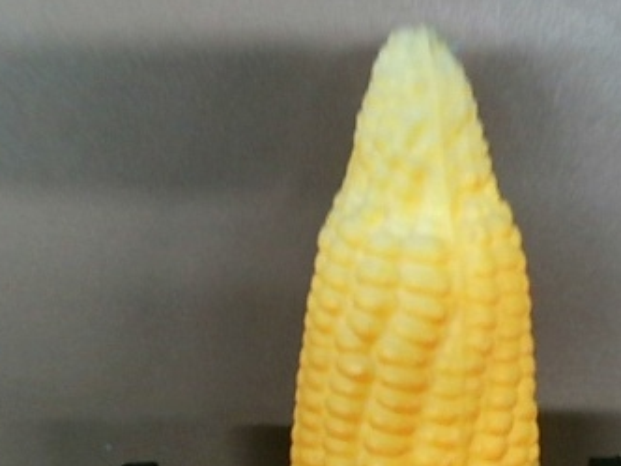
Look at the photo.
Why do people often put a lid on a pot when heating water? A lid keeps heat and steam in, so the water boils sooner.
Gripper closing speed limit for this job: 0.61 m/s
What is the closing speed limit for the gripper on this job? The gripper's closing speed limit is 0.61 m/s.
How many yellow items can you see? Just one
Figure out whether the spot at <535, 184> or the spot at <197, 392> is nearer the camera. Going with the spot at <535, 184>.
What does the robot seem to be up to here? Possibly approaching something to grasp it
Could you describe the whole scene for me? A yellow ear of corn with a paler, tapered tip rises from the bottom edge, right of centre. Behind it is a plain grey-brown surface with soft, darker shadowy bands. The picture is slightly blurry, and little else is visible.
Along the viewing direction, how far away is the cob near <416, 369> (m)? It's roughly 0.117 m from the lens.
